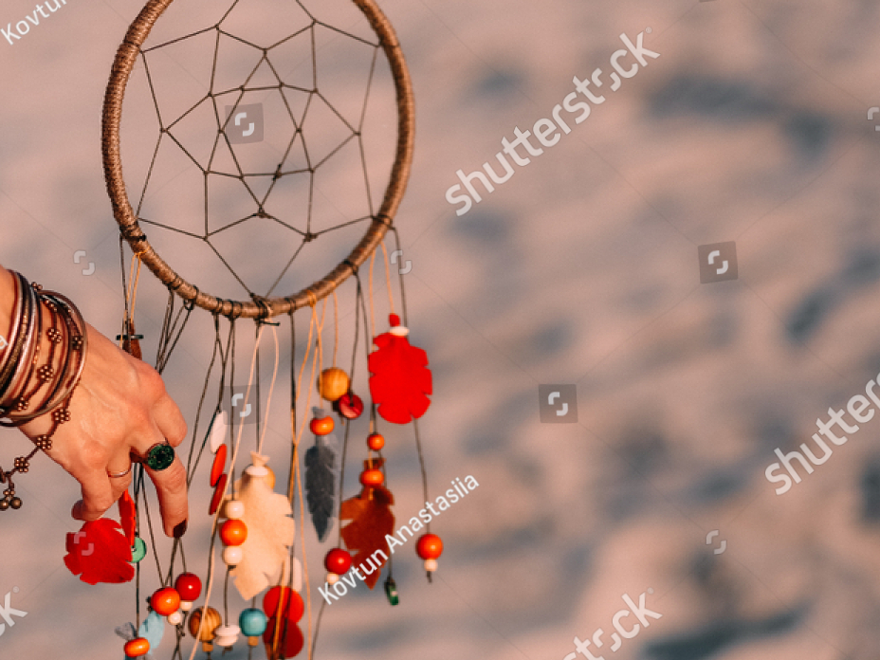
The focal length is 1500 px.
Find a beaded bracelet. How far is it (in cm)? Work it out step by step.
Position in the image: (28, 377)
Opposite edges: (0, 508), (54, 295)
Size in pixels = sqrt((54 - 0)^2 + (508 - 295)^2) = 220 px
Physical size: about 11.5 cm
Distance = focal length * physical size / size in pixels = 1500 * 11.5 / 220 = 78.4 cm
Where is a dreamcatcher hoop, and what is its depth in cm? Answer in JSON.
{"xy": [117, 119], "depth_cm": 91.0}
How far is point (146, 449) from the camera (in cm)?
84.0
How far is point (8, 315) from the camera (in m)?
0.77
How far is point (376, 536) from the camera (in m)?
1.02
